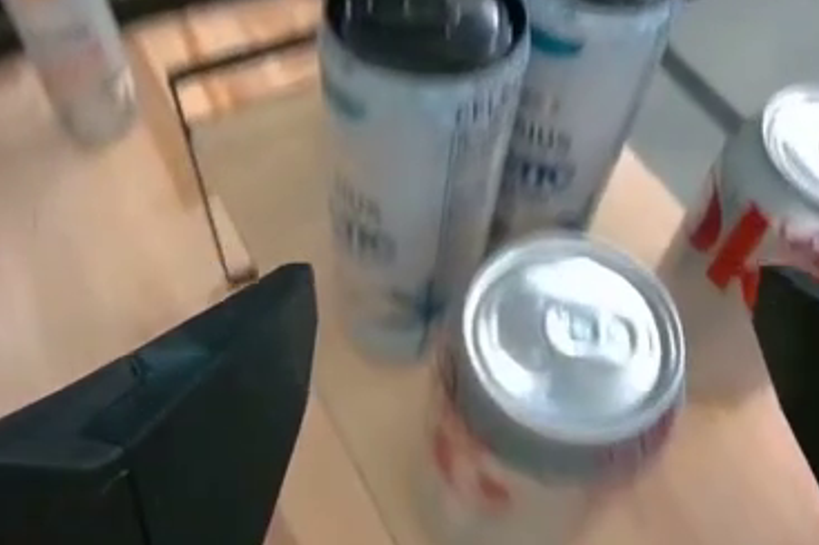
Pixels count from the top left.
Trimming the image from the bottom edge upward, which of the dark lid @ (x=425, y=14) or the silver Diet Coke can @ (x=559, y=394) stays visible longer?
the dark lid
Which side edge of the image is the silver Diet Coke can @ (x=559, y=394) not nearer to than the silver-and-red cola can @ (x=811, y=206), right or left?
right
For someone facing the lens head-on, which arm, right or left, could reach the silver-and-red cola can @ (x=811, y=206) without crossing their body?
left
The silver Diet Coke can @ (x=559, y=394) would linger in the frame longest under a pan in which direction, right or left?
right
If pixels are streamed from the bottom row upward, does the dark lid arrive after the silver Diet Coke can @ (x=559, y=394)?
yes
